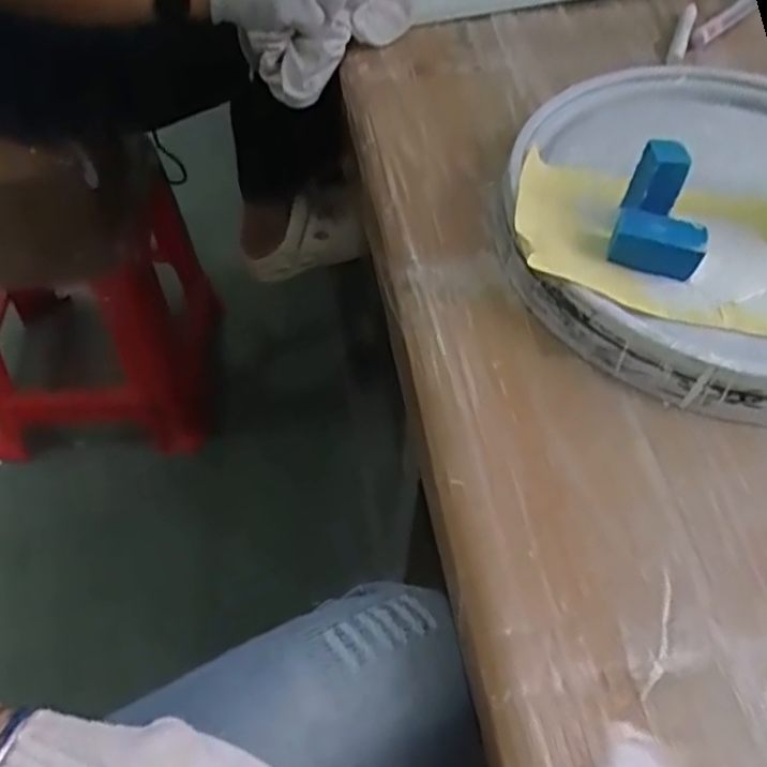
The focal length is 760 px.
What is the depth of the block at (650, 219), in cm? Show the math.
Edge pixels: (657, 139), (657, 276)
Actual size ≈ 8.1 cm
Size in the image = 276 - 139 = 137 px
Depth = focal length * actual size / size in the image = 760 * 8.1 / 137 = 44.9 cm
